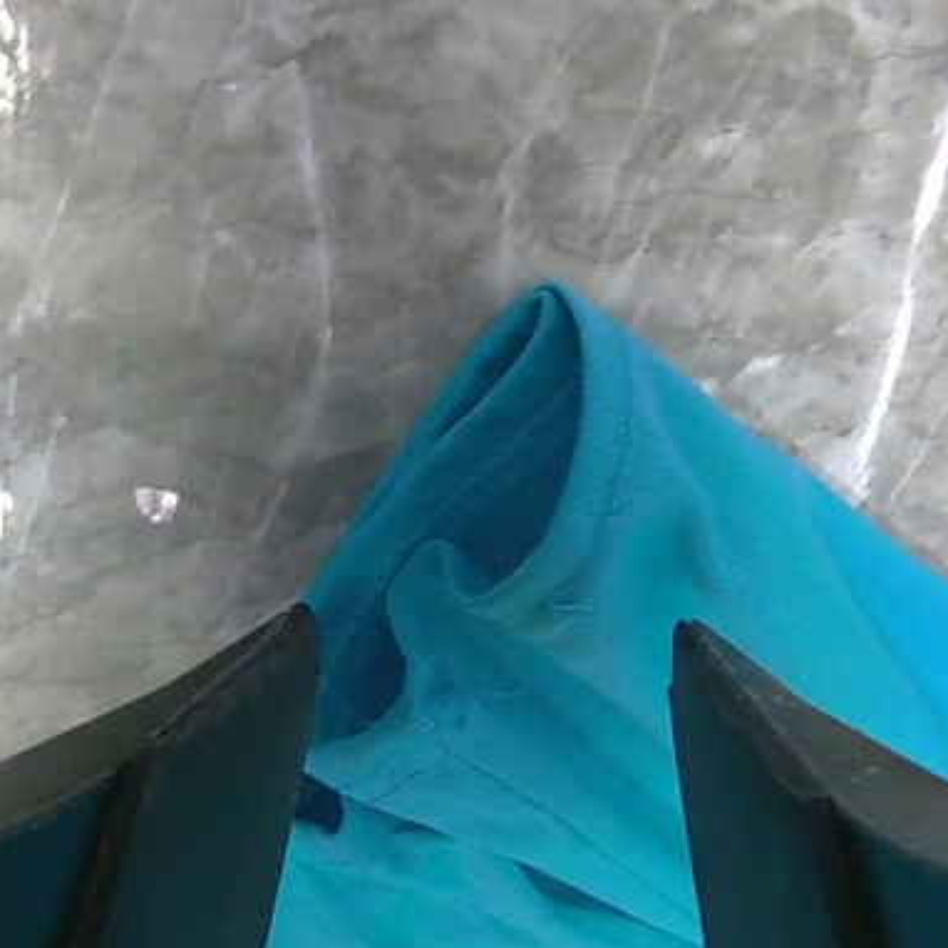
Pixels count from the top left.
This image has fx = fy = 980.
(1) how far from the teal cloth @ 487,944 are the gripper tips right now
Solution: 4.2 in
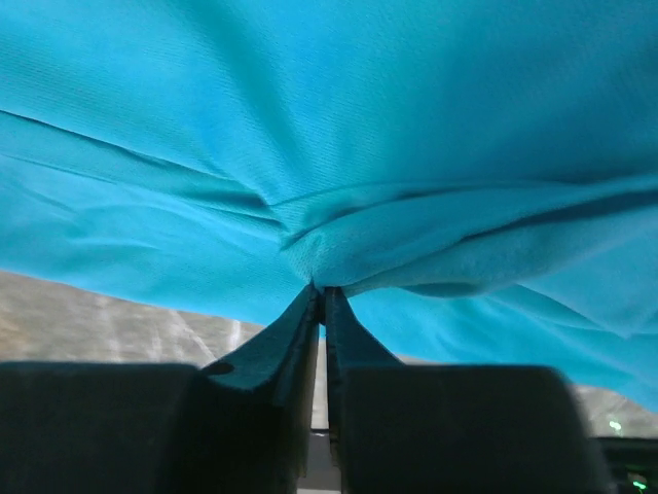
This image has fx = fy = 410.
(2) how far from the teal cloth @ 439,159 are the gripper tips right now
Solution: 2.5 in
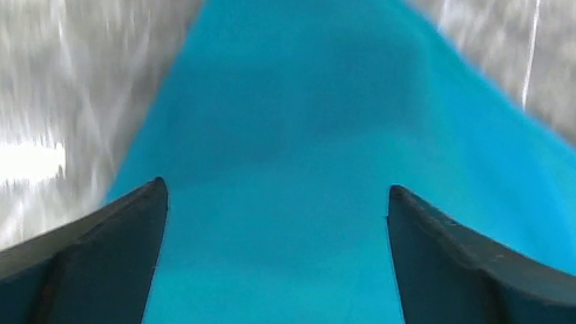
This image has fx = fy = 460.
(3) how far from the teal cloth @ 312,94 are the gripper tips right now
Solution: 2.1 in
